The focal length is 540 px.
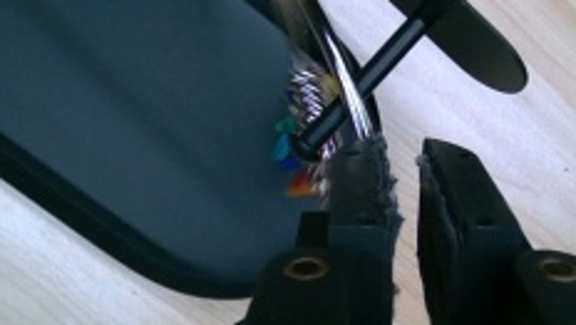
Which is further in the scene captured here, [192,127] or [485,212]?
[192,127]

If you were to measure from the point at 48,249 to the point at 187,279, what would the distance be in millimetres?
72

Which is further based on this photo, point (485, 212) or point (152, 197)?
point (152, 197)

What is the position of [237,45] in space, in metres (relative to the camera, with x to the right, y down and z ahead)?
(-0.026, -0.063, 0.296)

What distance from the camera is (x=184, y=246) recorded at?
0.30 metres

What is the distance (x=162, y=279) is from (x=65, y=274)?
0.05 metres

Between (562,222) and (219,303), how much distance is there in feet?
0.68

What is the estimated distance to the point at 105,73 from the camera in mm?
294

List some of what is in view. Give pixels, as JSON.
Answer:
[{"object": "ring", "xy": [343, 80]}, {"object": "peg", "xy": [378, 73]}]

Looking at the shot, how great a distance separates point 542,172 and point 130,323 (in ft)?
0.82

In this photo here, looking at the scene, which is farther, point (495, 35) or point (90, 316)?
point (90, 316)

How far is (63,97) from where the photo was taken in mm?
294

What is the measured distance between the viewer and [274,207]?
0.982 ft

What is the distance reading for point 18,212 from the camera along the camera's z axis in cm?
29.7

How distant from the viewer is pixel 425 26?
4.43 inches

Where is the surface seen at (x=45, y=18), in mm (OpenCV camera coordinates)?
(-122, -74, 293)

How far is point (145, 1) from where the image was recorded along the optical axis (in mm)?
294

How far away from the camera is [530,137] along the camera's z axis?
1.014ft
